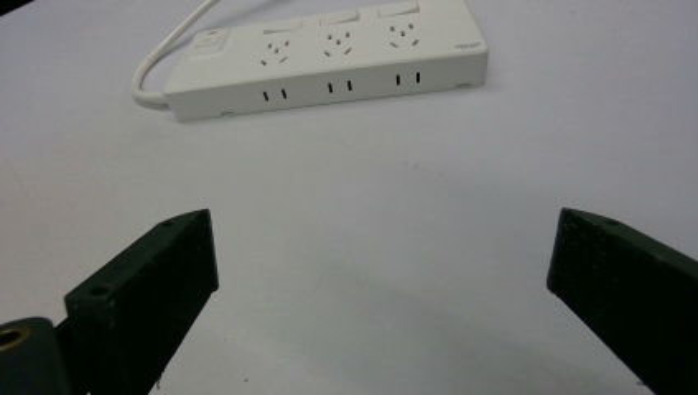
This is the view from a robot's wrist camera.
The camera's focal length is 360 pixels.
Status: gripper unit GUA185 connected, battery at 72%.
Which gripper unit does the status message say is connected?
Unit GUA185
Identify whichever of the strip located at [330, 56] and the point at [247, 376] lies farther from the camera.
The strip located at [330, 56]
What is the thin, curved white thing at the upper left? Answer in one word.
Cable
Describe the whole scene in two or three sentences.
A white power strip with several sockets and switches sits near the top of the view on a plain, pale surface, and its cord curves away at the left. Two dark gripper fingers reach in from the lower left and right. The space between the fingers is empty.
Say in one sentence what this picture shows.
A white power strip lies on a pale surface, with two dark gripper fingers in the foreground.
